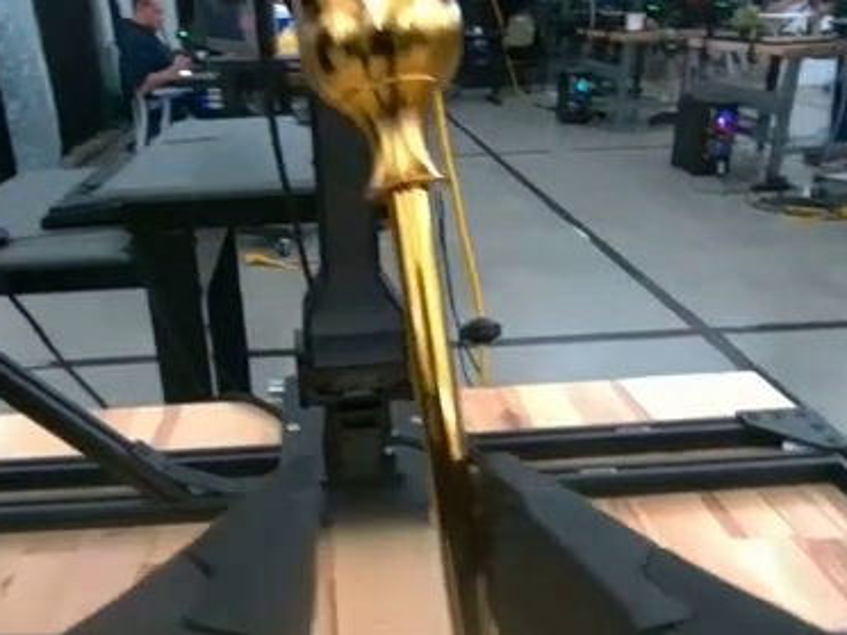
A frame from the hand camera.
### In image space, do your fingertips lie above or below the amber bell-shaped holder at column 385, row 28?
The fingertips appear below the amber bell-shaped holder at column 385, row 28 in the frame.

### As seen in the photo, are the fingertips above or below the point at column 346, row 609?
In the photo, the fingertips are above the point at column 346, row 609.

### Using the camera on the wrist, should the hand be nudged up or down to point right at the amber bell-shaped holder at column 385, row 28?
Direction: up.

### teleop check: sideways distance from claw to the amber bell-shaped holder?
My estimate is 0.4 cm left.

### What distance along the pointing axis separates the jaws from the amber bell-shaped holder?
Roughly 0.9 cm.

